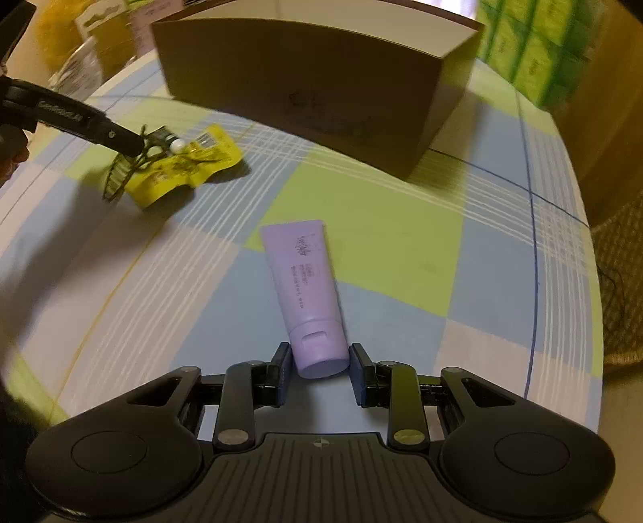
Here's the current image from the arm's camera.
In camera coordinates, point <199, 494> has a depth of 3.9 cm.
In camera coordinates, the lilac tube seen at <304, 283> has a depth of 14.9 cm.
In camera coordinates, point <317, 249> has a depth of 17.5 cm.
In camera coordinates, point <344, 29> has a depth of 15.5 cm.
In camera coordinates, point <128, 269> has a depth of 19.6 cm.
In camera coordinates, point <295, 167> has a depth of 24.8 cm.
